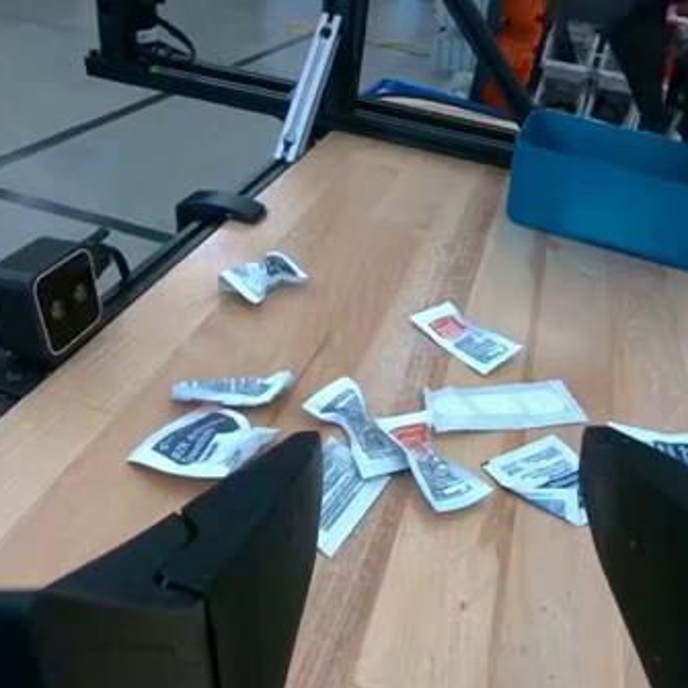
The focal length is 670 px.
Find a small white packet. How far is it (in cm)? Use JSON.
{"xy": [479, 348], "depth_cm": 39.4}
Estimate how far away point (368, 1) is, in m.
0.62
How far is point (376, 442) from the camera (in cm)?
31.1
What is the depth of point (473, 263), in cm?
48.5
